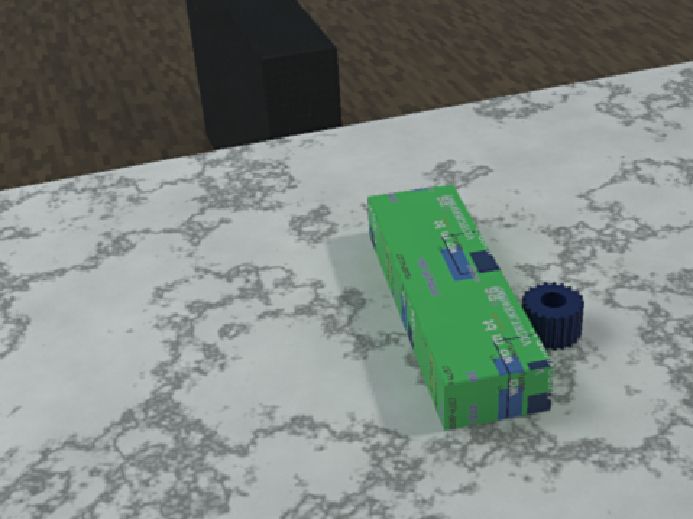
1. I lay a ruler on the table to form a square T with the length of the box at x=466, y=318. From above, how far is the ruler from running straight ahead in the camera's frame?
79°
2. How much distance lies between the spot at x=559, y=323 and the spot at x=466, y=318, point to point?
5cm
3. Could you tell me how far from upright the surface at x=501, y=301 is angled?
90°
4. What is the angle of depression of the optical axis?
34°
